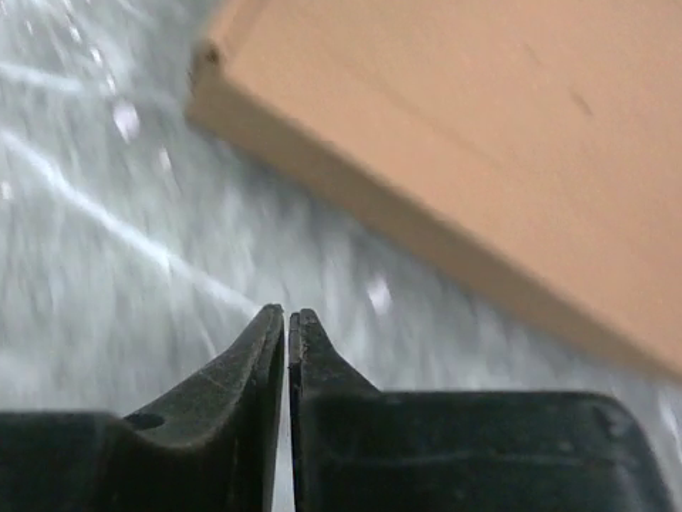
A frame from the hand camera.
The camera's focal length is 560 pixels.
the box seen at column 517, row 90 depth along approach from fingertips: 29 millimeters
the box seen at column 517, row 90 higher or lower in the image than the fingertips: higher
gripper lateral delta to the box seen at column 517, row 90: right by 51 millimeters
